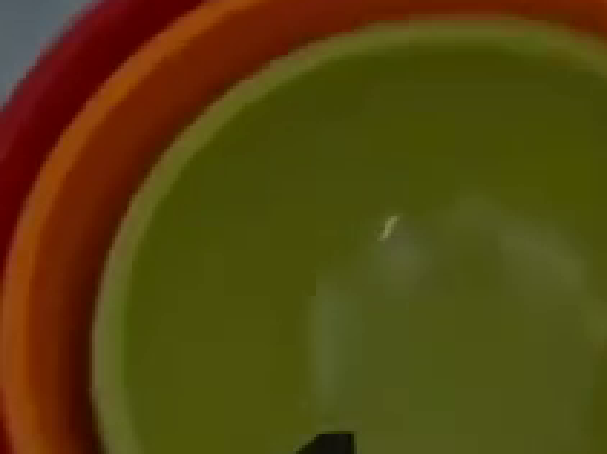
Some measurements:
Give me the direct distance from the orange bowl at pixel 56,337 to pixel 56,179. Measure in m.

It's about 0.043 m.

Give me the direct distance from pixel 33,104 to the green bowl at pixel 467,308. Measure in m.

It's about 0.140 m.

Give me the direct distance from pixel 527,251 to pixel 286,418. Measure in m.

It's about 0.091 m.

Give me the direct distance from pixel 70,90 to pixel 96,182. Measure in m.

It's about 0.030 m.

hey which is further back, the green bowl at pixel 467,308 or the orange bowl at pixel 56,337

The green bowl, by depth.

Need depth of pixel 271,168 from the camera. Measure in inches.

Its depth is about 11.2 in.

